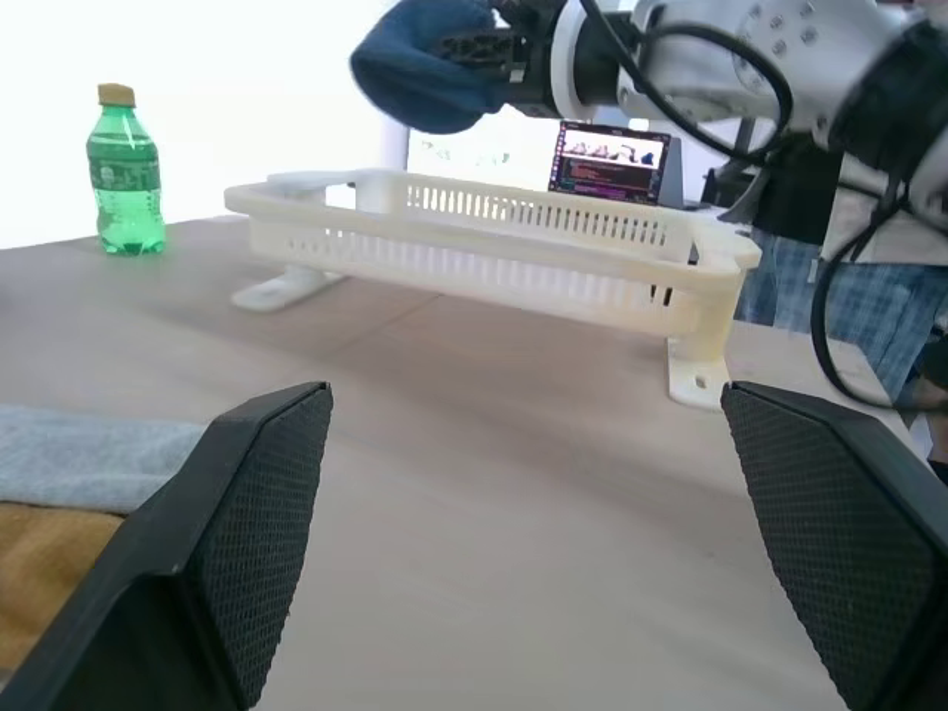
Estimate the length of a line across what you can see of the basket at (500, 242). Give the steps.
True size ≈ 38.1 cm
Opposite edges: (312, 176), (731, 323)
Size in the image = √((731 - 312)² + (323 - 176)²) = 444 px
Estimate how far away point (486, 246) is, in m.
0.354
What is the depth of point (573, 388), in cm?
41.0
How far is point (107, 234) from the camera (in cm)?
59.2
